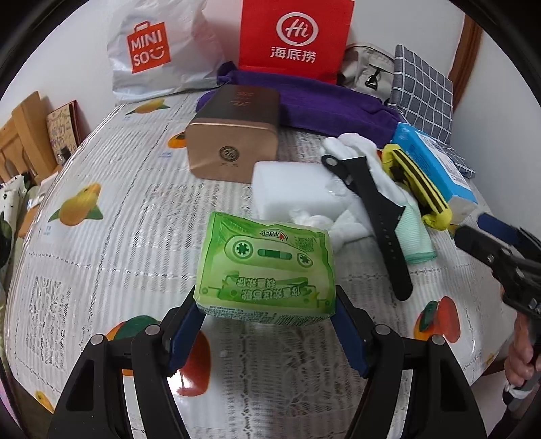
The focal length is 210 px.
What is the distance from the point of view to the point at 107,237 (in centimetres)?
14.6

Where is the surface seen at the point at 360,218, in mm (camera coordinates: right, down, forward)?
(80, -14, 165)

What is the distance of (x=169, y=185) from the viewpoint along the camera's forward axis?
188 millimetres

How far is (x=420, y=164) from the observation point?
21.8 cm

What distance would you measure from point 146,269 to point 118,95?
436 mm

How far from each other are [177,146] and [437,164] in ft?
1.10

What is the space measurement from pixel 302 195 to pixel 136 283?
0.14 meters

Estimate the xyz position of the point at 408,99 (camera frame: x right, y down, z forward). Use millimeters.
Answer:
(330, -316, 322)

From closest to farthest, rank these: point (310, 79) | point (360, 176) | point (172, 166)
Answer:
point (360, 176)
point (172, 166)
point (310, 79)

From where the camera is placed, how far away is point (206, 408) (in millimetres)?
92

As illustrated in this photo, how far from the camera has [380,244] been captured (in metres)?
0.15

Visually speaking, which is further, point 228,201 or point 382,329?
point 228,201

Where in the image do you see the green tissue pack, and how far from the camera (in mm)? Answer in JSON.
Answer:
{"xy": [267, 270], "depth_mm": 100}

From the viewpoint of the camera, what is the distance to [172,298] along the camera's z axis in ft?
0.43

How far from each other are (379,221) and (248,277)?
0.399 ft

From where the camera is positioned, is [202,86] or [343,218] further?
[202,86]

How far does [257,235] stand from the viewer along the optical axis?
0.356 ft

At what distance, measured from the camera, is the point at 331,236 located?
0.500ft

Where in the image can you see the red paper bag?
(295,36)
